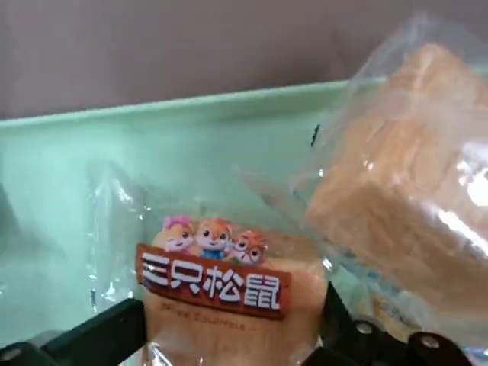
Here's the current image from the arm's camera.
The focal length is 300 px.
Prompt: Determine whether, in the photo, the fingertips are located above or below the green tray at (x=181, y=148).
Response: below

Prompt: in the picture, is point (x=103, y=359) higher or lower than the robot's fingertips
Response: lower

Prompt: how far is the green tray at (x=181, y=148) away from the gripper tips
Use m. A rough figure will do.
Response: 0.07 m

